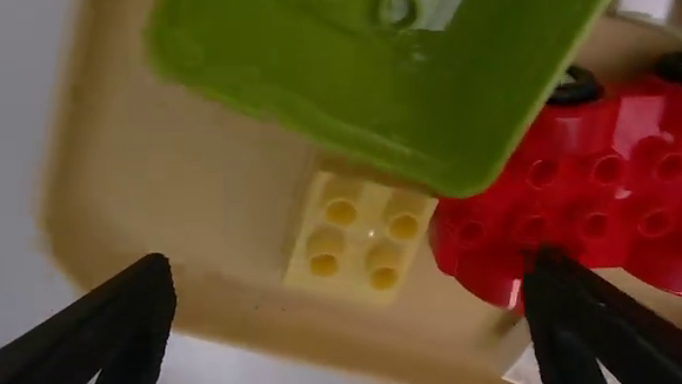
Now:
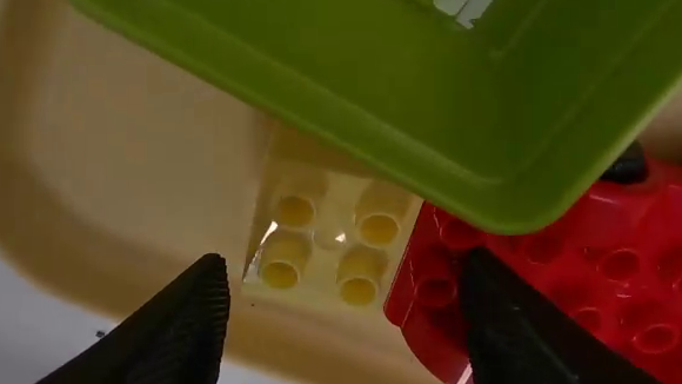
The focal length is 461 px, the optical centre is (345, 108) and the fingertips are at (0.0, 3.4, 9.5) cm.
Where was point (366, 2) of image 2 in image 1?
[347, 51]
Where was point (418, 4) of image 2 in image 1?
[385, 47]
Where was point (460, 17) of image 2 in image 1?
[416, 53]
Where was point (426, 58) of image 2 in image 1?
[396, 86]
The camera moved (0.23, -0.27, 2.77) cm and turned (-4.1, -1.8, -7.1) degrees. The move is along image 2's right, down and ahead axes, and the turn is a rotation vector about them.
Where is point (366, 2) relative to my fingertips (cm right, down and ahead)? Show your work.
In image 1: (347, 51)
Lens distortion: small
Corrected for the turn = (347, 51) rotated by (4.1, 1.8, 7.1) degrees = (371, 19)
Parallax in y = 19 - 2 = 17 px
Pixels from centre = 19 - 108 = -89 px
Depth = (focal length * move down - pixels from centre * move ahead) / parallax = (461 * (-0.27) - (-89) * 2.77) / 17 = (-124.47 - (-246.53)) / 17 = 122.06 / 17 = 7.2 cm
Right of the camera = (x - centre x) * depth / focal length = (366 - 345) * 7.2 / 461 = 0.3 cm
Down from the camera = (y - centre y) * depth / focal length = (2 - 108) * 7.2 / 461 = -1.7 cm
From the fingertips = (right, down, depth) - fingertips = (0.3, -1.7, 7.2) - (0.0, 3.4, 9.5) = (0.3, -5.1, -2.3) cm
Would closing now pinch that exact spot? no
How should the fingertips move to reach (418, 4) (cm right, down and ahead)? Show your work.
In image 1: (385, 47)
Lens distortion: small
Corrected for the turn = (385, 47) rotated by (4.1, 1.8, 7.1) degrees = (410, 19)
Parallax in y = 19 - 4 = 15 px
Pixels from centre = 19 - 108 = -89 px
Depth = (focal length * move down - pixels from centre * move ahead) / parallax = (461 * (-0.27) - (-89) * 2.77) / 15 = (-124.47 - (-246.53)) / 15 = 122.06 / 15 = 8.1 cm
Right of the camera = (x - centre x) * depth / focal length = (418 - 345) * 8.1 / 461 = 1.3 cm
Down from the camera = (y - centre y) * depth / focal length = (4 - 108) * 8.1 / 461 = -1.8 cm
From the fingertips = (right, down, depth) - fingertips = (1.3, -1.8, 8.1) - (0.0, 3.4, 9.5) = (1.3, -5.2, -1.4) cm
Would closing now pinch that exact spot? no
